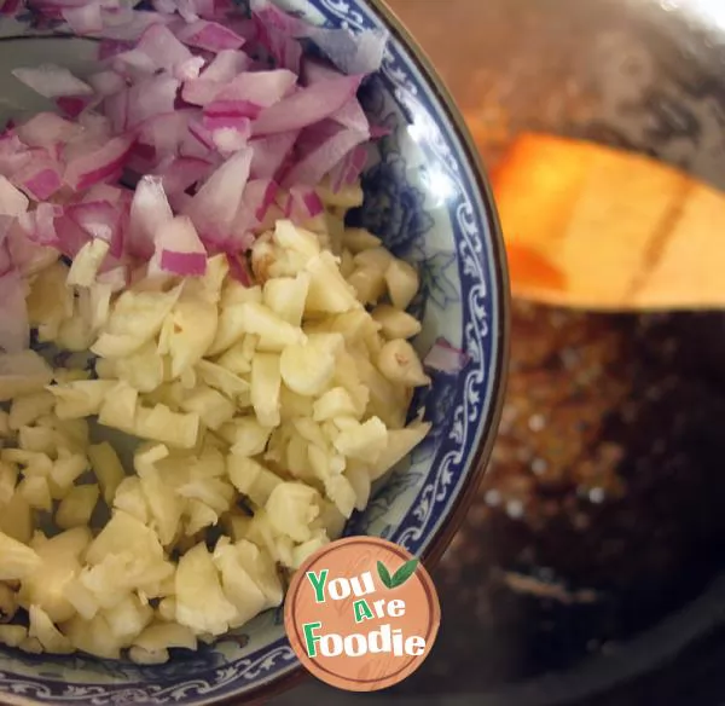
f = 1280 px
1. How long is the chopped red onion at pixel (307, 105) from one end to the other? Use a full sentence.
The overall length of the chopped red onion at pixel (307, 105) works out to 2.0 centimetres.
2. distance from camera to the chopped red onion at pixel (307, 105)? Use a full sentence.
In camera coordinates, the chopped red onion at pixel (307, 105) has a depth of 22.2 centimetres.
